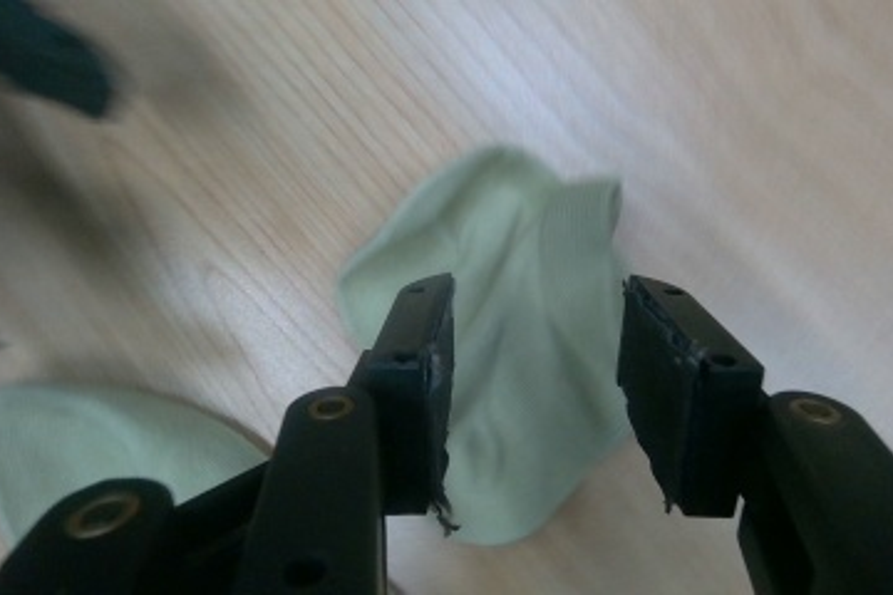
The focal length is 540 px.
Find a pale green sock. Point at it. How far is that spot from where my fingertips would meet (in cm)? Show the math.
Where the fingertips would meet: pixel (527, 338), depth ≈ 11.2 cm
Pale green sock: pixel (499, 226), depth ≈ 14.2 cm
Ahead = object depth − fingertip depth = 14.2 − 11.2 = 3.0 cm
Right of the fingertips ≈ -0.5 cm
Down from the fingertips ≈ -2.7 cm
Total distance = √(ahead² + right² + down²) = √(3.0² + (-0.5)² + (-2.7)²) = 4.1 cm
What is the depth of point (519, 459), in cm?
14.2
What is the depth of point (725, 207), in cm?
15.9
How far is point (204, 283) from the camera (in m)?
0.15
